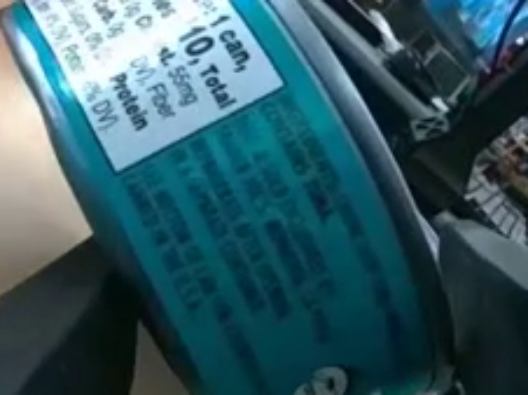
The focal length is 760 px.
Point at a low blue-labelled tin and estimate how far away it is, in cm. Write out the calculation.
Position in the image: (230, 169)
Edges: (117, 258), (367, 113)
Apparent size = √((367 - 117)² + (258 - 113)²) = 289 px
Physical size ≈ 3.4 cm
Distance from the camera = focal length × physical size / apparent size = 760 × 3.4 / 289 = 8.9 cm
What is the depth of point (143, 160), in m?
0.089
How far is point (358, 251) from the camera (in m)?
0.090
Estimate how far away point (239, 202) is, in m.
0.089
